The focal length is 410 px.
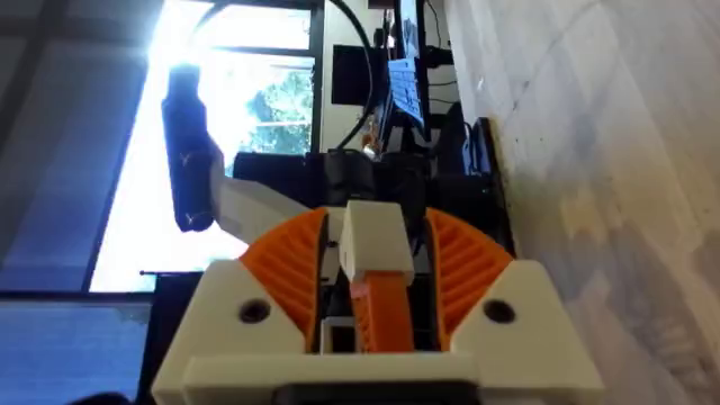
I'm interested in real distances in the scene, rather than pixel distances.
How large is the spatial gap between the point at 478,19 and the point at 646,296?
36.7cm

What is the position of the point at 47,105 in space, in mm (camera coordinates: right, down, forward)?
(-1446, -417, 1873)

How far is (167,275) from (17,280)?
0.713 metres

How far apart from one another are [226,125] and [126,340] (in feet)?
3.734

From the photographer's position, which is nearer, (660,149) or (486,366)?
(486,366)

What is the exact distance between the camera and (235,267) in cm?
13.1

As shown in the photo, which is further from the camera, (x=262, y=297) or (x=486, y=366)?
(x=262, y=297)

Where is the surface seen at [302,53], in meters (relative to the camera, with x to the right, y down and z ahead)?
(-0.345, -0.787, 2.260)

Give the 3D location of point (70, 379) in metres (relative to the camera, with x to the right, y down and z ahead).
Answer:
(-1.086, 0.676, 1.514)

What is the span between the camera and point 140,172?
1.871 m

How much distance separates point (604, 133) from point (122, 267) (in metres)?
1.905

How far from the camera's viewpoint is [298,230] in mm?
153

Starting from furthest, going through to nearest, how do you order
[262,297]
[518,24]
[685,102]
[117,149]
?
1. [117,149]
2. [518,24]
3. [685,102]
4. [262,297]

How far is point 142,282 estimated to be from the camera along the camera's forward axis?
5.656 feet

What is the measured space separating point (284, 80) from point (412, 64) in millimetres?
1667

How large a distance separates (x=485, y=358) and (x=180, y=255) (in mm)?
1896

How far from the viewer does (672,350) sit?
0.212 meters

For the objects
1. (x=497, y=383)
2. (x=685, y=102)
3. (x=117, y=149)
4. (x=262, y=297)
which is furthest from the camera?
(x=117, y=149)

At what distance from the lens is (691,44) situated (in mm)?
207

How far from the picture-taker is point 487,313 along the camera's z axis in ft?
0.378

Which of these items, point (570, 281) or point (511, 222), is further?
point (511, 222)

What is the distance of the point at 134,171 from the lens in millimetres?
1867

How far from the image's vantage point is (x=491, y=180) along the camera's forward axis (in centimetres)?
41.5
